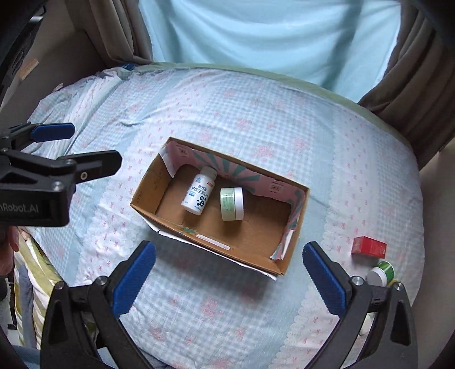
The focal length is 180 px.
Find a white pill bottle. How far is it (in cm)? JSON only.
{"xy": [198, 194], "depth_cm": 36.3}
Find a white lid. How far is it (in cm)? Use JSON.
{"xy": [239, 204], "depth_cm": 33.1}
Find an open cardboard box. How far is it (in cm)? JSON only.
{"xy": [148, 184], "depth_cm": 34.4}
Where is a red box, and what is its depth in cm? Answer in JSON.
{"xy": [369, 246], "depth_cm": 30.3}
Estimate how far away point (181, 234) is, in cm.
28.4
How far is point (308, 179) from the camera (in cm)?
40.8
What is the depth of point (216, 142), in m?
0.460
